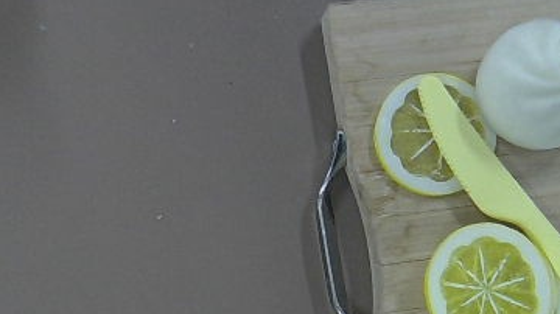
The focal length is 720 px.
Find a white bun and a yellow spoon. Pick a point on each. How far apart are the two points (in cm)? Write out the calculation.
White bun: pixel (545, 84), depth ≈ 31.4 cm
Yellow spoon: pixel (535, 226), depth ≈ 33.3 cm
Difference across the image ≈ 6.1 cm
Depth difference = 33.3 - 31.4 = 1.9 cm
Total distance = √(difference across the image² + depth difference²) = √(6.1² + 1.9²) = 6.4 cm
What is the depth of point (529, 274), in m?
0.32
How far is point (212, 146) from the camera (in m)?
0.35
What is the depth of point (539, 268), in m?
0.32
